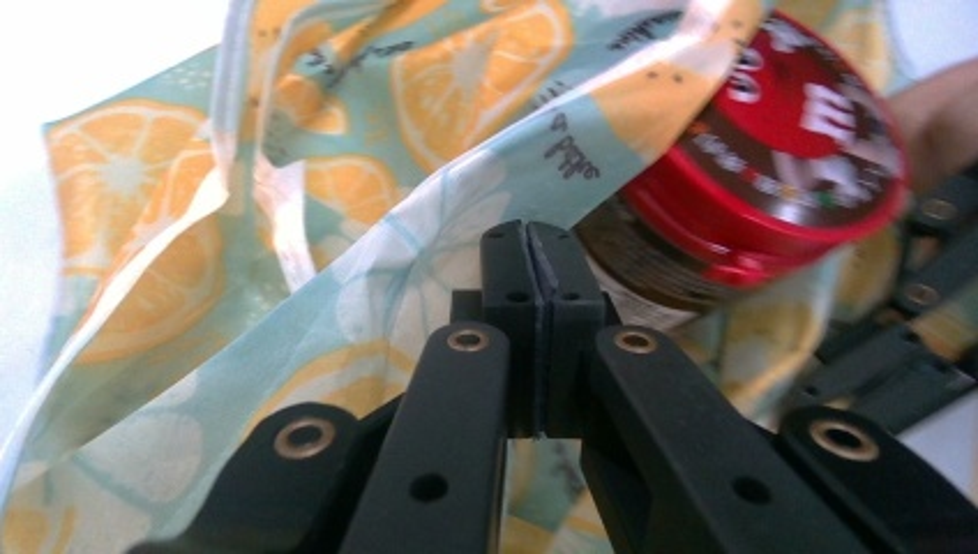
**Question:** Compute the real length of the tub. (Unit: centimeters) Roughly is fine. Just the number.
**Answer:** 7

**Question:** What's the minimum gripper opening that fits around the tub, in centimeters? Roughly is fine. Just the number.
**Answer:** 4

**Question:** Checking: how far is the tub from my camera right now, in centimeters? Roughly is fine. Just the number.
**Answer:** 9

